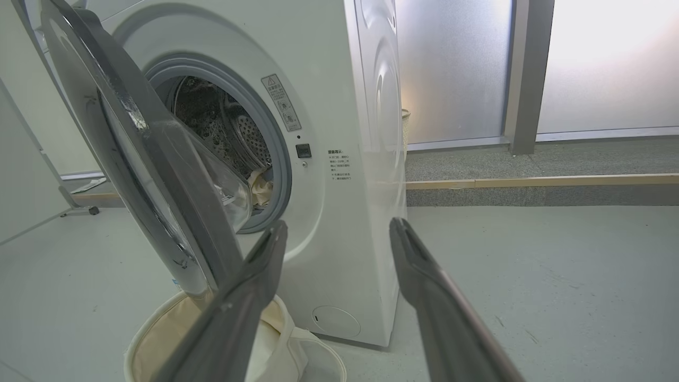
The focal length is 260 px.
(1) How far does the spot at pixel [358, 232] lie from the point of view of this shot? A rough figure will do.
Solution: 45 centimetres.
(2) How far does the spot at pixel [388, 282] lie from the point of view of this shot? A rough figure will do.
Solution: 56 centimetres.
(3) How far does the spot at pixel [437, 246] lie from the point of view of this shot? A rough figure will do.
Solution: 91 centimetres.
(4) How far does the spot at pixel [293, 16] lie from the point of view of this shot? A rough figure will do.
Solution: 32 centimetres.
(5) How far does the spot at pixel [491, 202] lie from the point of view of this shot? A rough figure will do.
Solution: 107 centimetres.
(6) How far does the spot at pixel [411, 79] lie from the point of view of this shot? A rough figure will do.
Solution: 125 centimetres.
